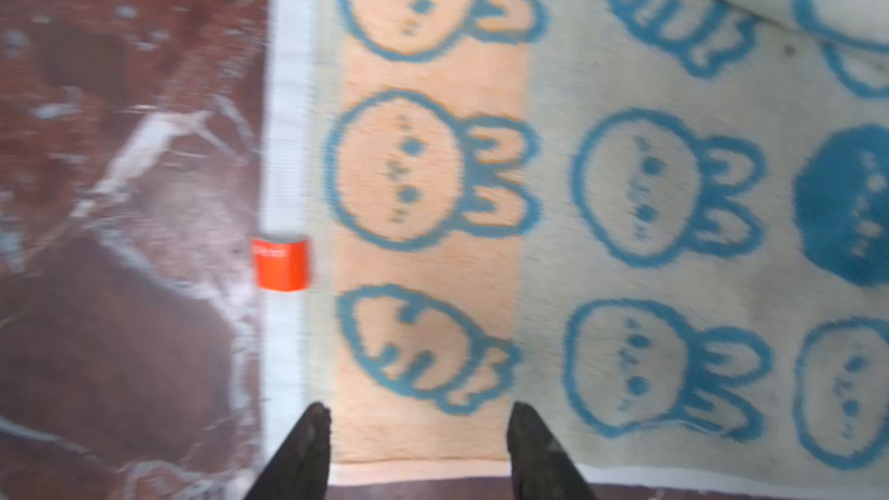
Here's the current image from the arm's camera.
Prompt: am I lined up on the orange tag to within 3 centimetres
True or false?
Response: False

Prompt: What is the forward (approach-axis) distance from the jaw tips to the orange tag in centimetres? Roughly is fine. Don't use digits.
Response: Five centimetres

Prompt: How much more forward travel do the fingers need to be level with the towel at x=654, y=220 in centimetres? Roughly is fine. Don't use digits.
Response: Six centimetres

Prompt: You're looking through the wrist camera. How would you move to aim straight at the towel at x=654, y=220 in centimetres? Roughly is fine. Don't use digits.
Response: Eight centimetres right / two centimetres up

